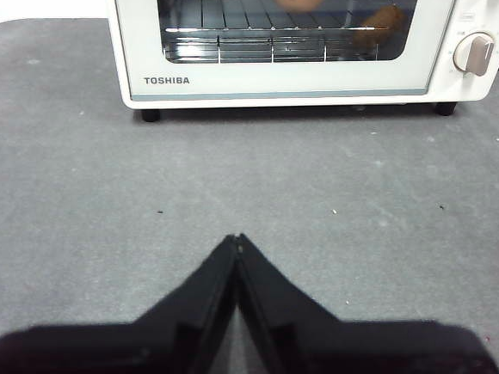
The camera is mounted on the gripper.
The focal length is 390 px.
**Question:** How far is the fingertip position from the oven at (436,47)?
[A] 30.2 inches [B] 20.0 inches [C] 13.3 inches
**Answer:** [C] 13.3 inches

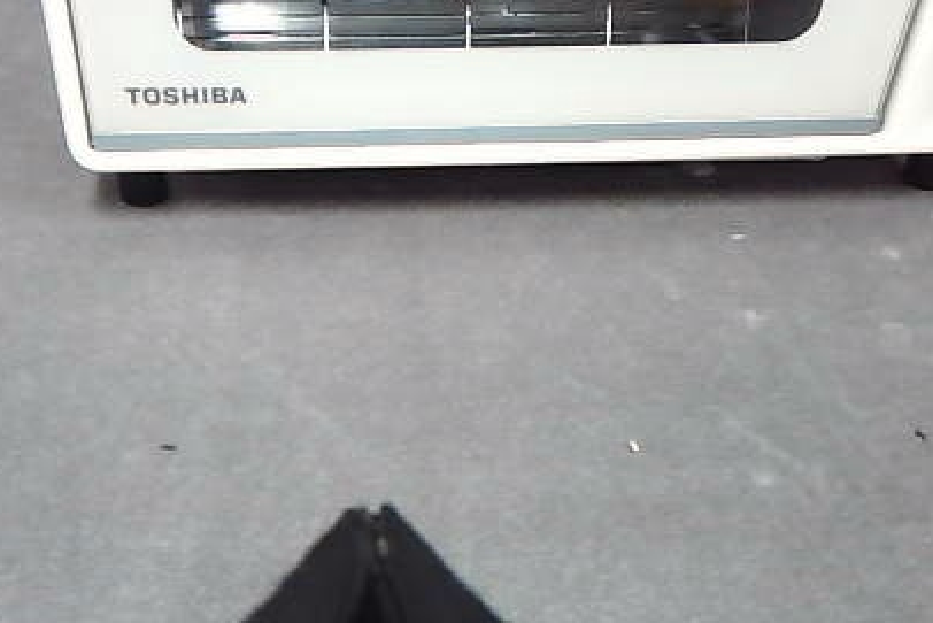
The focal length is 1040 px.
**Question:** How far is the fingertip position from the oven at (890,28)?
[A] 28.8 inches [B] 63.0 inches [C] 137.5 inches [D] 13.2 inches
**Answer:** [D] 13.2 inches

